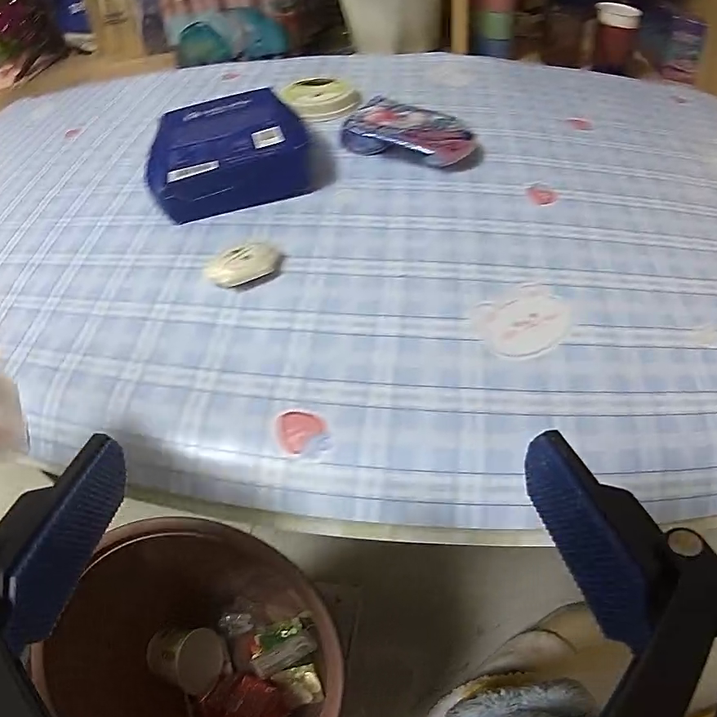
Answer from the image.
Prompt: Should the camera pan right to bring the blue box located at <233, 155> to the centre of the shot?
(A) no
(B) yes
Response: A

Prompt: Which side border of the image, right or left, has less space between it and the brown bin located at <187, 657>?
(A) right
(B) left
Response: B

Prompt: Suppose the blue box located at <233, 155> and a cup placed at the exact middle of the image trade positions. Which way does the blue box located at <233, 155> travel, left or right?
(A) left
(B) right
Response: B

